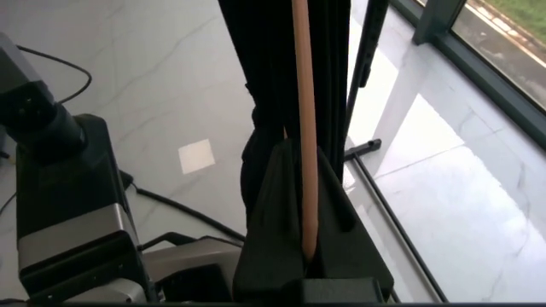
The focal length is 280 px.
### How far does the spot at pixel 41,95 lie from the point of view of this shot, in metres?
0.411

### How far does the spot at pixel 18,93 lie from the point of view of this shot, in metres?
0.387

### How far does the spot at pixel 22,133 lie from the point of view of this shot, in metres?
0.424

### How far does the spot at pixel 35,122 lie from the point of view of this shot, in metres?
0.424

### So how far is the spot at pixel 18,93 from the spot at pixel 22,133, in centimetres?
7.2

